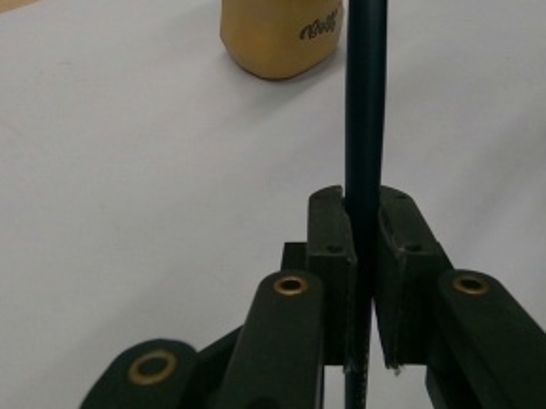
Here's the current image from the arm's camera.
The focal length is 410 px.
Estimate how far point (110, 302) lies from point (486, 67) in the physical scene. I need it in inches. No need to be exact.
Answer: Straight line: 11 in.
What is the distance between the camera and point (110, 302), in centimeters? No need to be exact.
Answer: It's about 19 cm away.
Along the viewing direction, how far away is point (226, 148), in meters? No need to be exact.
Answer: Point (226, 148) sits about 0.24 m away.
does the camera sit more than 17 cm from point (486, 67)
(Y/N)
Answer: Y
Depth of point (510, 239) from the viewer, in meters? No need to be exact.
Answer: Somewhere near 0.20 m.
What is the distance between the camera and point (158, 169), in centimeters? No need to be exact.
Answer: Looks like 23 cm.
